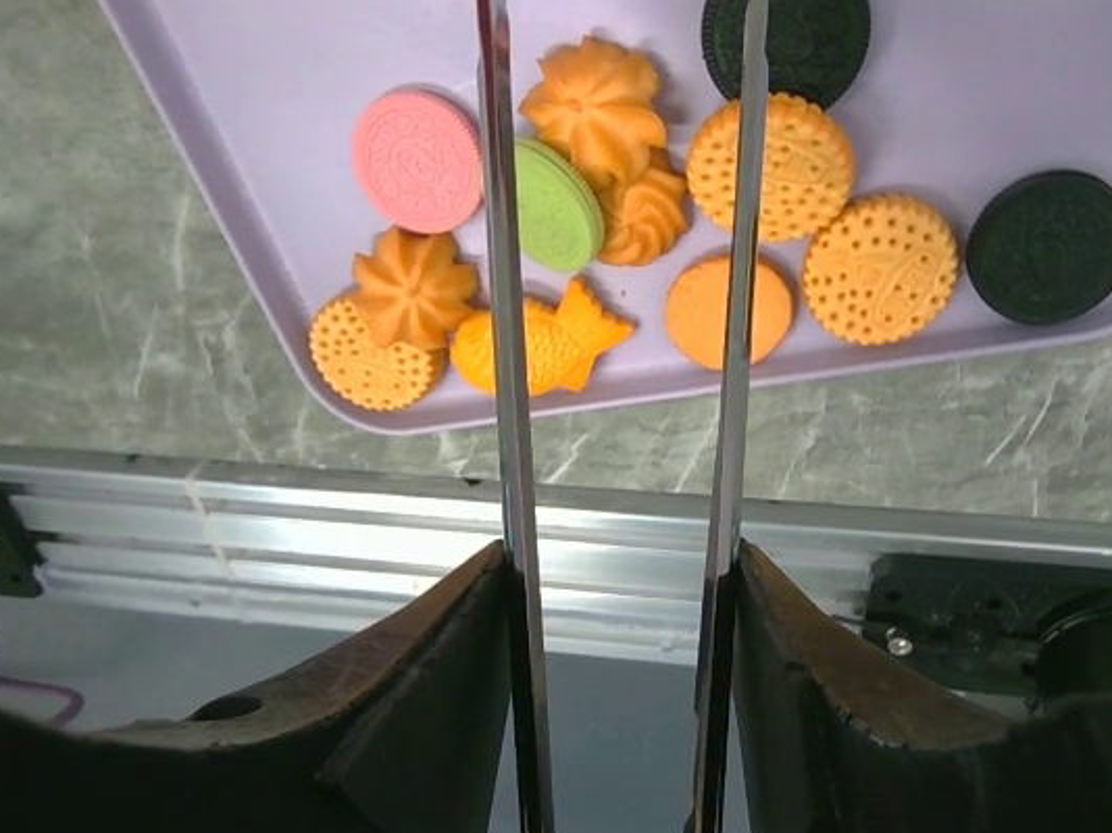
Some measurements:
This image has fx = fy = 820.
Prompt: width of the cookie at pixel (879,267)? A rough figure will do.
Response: ~5cm.

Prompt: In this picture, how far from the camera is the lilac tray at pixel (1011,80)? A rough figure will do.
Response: ~23cm.

